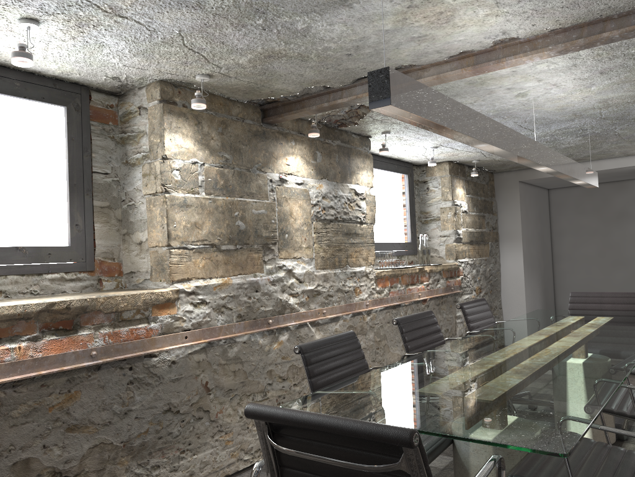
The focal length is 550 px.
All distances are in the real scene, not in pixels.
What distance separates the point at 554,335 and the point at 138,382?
7.25 feet

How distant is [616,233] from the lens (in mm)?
7267

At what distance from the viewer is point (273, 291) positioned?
134 inches

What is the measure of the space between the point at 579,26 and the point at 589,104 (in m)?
1.52

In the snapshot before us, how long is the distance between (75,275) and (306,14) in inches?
67.1

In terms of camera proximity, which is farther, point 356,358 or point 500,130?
point 356,358

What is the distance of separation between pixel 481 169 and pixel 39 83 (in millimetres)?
5048

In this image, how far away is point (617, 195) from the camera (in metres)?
7.27

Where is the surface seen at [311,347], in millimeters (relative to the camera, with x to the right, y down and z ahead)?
(-25, 466, 2352)

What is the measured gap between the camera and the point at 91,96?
2957 mm

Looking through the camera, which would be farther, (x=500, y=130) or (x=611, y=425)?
(x=611, y=425)

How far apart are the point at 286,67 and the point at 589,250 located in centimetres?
618

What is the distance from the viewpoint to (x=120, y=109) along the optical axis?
9.87ft

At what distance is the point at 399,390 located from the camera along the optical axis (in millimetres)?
1971

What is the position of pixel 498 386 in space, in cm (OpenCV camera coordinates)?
(65, 53, 198)

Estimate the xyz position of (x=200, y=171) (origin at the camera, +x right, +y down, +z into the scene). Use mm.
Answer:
(-639, -365, 3007)

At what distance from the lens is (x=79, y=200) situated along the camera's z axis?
2811 mm

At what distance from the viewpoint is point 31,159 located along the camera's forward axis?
8.72 ft

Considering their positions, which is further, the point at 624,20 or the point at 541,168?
the point at 541,168

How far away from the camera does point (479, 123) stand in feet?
7.07

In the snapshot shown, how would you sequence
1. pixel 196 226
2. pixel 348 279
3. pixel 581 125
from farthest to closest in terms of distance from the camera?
pixel 581 125 → pixel 348 279 → pixel 196 226

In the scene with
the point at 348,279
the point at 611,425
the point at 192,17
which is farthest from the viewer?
the point at 348,279

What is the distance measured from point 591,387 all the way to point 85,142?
257 centimetres
